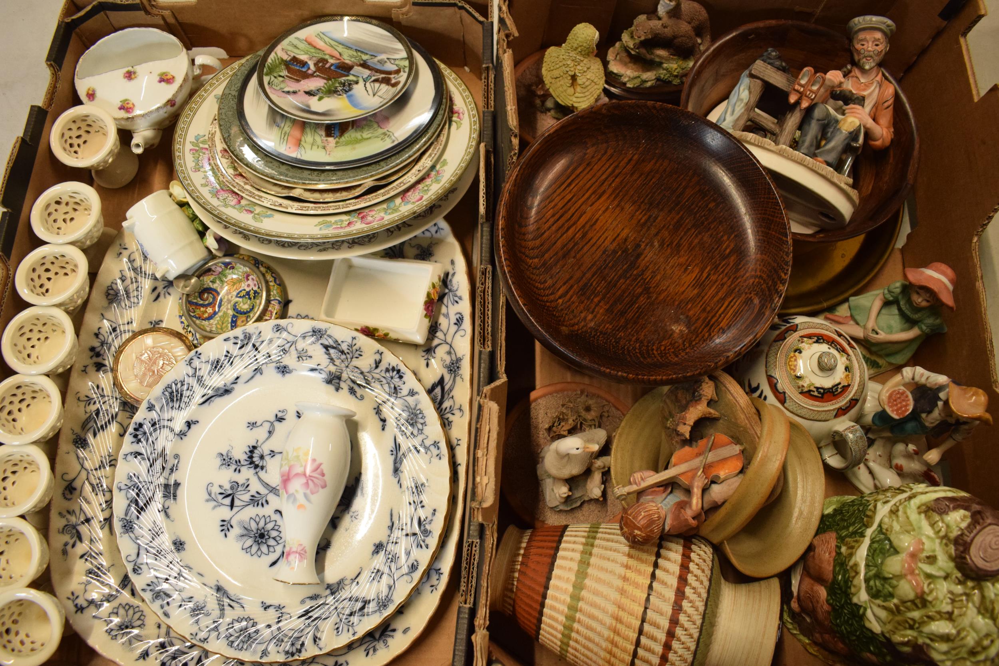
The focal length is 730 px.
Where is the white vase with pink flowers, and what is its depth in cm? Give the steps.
Location: (312, 484)
Endpoints: (296, 584), (326, 404)
Apparent size = √((326 - 296)² + (584 - 404)²) = 182 px
Real size ≈ 13.5 cm
Depth = focal length × real size / apparent size = 730 × 13.5 / 182 = 54.1 cm
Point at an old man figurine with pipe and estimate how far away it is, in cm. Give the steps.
Location: (855, 110)
Endpoints: (825, 164), (885, 18)
Apparent size = √((885 - 825)² + (164 - 18)²) = 158 px
Real size ≈ 12.9 cm
Depth = focal length × real size / apparent size = 730 × 12.9 / 158 = 59.6 cm
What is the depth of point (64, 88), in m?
0.67
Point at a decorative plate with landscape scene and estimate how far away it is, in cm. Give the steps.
Location: (335, 68)
Endpoints: (257, 80), (410, 58)
Apparent size = √((410 - 257)² + (80 - 58)²) = 155 px
Real size ≈ 12.7 cm
Depth = focal length × real size / apparent size = 730 × 12.7 / 155 = 59.8 cm
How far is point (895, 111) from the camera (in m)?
0.62
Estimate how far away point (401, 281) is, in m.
0.64
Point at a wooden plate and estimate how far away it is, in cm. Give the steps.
Location: (641, 244)
Endpoints: (510, 176), (775, 310)
Apparent size = √((775 - 510)² + (310 - 176)²) = 297 px
Real size ≈ 21.9 cm
Depth = focal length × real size / apparent size = 730 × 21.9 / 297 = 53.8 cm
